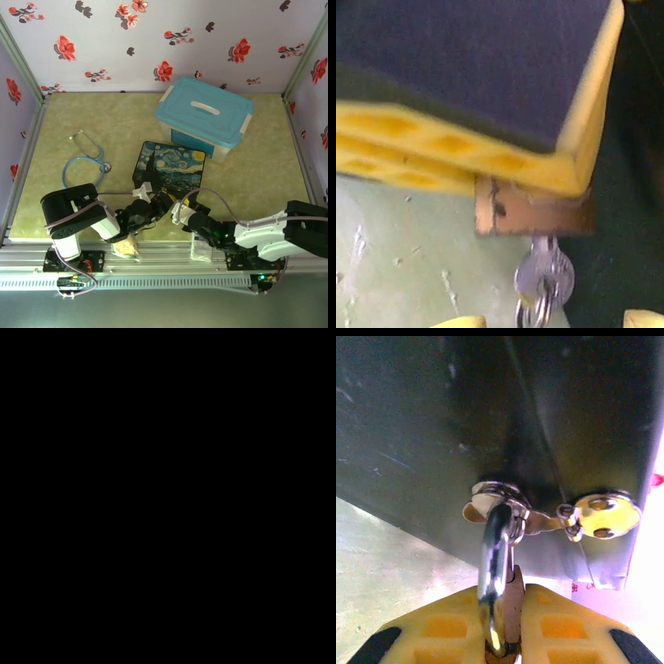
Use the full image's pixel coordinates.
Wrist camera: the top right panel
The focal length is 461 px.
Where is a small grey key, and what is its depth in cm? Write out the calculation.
Location: (545, 276)
Opposite edges: (517, 267), (573, 278)
Span in the image = √((573 − 517)² + (278 − 267)²) = 57 px
Actual span ≈ 1.8 cm
Distance = focal length × actual span / span in the image = 461 × 1.8 / 57 = 14.6 cm
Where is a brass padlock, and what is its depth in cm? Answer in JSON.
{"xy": [533, 209], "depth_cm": 9.6}
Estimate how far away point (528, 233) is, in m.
0.097
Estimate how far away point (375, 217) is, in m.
0.128
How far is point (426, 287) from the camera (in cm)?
12.7
